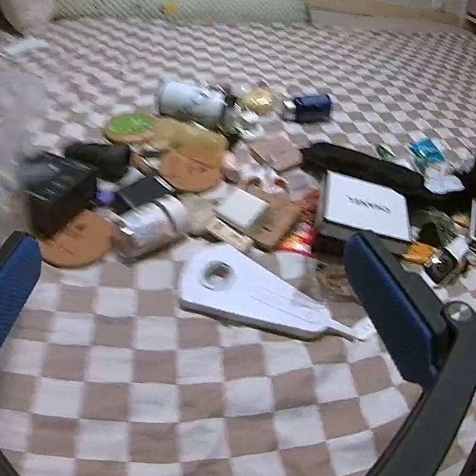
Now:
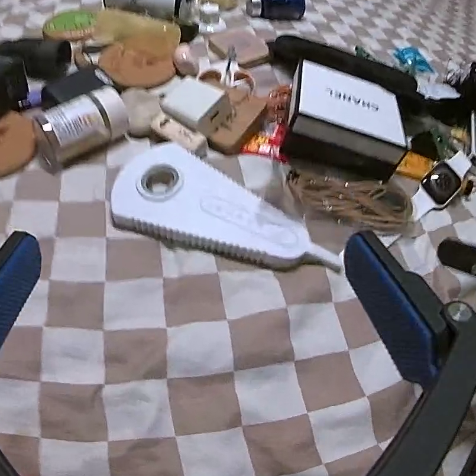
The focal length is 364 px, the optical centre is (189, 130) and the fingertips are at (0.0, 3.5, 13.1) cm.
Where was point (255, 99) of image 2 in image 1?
[291, 204]
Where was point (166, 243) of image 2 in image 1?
[222, 321]
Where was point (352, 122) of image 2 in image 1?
[368, 225]
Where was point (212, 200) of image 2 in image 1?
[258, 289]
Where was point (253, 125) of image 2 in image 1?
[289, 228]
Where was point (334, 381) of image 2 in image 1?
[347, 418]
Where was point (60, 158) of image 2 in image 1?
[135, 254]
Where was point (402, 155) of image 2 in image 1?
[409, 246]
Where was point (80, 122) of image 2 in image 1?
[154, 227]
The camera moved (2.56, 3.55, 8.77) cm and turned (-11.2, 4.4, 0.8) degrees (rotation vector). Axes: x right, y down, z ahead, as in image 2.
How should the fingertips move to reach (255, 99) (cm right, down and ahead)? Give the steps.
Same point in image 1: (291, 204)
Lens distortion: too large to triangulate
Depth: about 34.8 cm
Right of the camera = (x - centre x) * depth / focal length = (255 - 189) * 34.8 / 364 = 6.3 cm
Down from the camera = (y - centre y) * depth / focal length = (99 - 130) * 34.8 / 364 = -3.0 cm
Offset = (right, down, depth) - fingertips = (6.3, -3.0, 34.8) - (0.0, 3.5, 13.1) = (6.3, -6.5, 21.7) cm
Between the fingers? no
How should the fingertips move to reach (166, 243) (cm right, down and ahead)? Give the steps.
Same point in image 1: (222, 321)
Lens distortion: too large to triangulate
Depth: about 25.7 cm
Right of the camera: about -1.7 cm
Down from the camera: about 8.2 cm
Offset = (right, down, depth) - fingertips = (-1.7, 8.2, 25.7) - (0.0, 3.5, 13.1) = (-1.7, 4.7, 12.6) cm
Between the fingers? no
